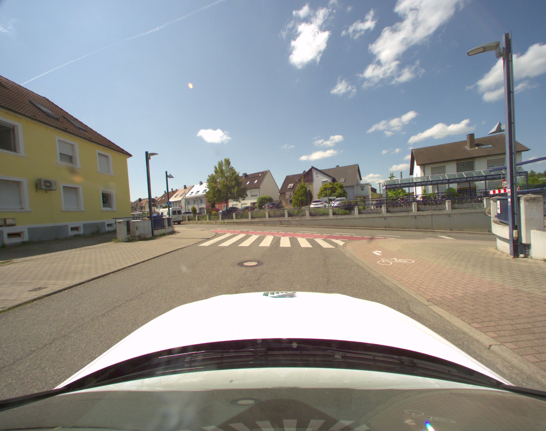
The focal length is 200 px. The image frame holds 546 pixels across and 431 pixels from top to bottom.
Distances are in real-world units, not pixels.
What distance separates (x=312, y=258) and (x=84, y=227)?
56.2ft

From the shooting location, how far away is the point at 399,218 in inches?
769

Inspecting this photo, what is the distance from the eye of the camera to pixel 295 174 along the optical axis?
1966 inches

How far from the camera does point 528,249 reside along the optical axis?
16.4 ft

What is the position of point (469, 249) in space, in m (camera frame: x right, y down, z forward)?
(6.60, 1.18, 7.00)

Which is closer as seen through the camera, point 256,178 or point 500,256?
point 500,256

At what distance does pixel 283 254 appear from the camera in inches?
297

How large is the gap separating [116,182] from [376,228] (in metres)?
24.4

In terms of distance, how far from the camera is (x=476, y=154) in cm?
3067

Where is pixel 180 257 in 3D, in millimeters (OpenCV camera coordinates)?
(-3445, 1516, 7330)

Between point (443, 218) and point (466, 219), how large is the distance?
157 centimetres

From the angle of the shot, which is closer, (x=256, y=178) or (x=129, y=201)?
(x=129, y=201)

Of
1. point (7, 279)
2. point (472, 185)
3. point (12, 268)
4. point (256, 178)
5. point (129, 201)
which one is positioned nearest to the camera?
point (7, 279)

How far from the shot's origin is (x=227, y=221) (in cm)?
2799

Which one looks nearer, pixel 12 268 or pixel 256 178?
pixel 12 268

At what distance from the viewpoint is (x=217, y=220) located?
28918 mm

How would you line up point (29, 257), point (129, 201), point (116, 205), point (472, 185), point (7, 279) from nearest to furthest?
1. point (7, 279)
2. point (29, 257)
3. point (116, 205)
4. point (129, 201)
5. point (472, 185)

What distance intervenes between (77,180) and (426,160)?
4388 centimetres

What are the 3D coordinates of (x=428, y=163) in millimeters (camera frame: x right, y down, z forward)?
(24714, -8174, 33353)

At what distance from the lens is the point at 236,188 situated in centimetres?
2925

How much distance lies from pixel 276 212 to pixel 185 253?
57.6 feet

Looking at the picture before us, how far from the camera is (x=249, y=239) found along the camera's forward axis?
12.0 metres

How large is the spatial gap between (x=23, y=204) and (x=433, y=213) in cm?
2915
